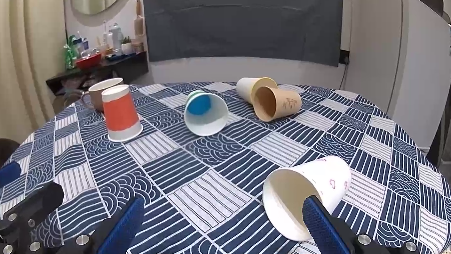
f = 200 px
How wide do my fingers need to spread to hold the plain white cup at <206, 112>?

Approximately 77 mm.

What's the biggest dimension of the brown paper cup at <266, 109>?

Approximately 99 mm.

